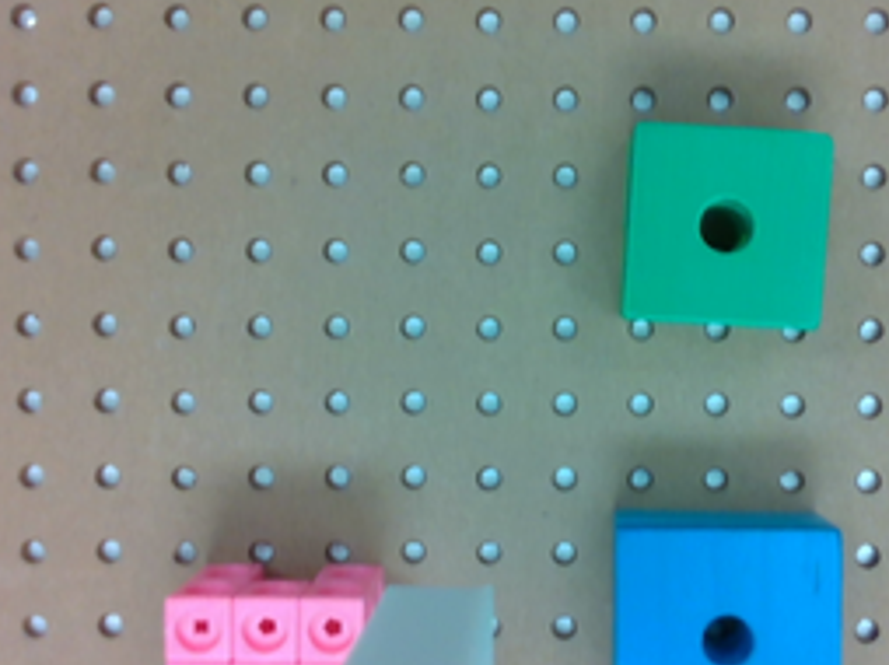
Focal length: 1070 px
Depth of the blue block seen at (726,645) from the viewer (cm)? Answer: 34.9 centimetres.
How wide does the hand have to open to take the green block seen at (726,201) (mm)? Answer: 60 millimetres.
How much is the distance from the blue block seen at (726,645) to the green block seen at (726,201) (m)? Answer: 0.143 metres.
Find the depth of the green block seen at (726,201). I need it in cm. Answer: 32.7 centimetres.
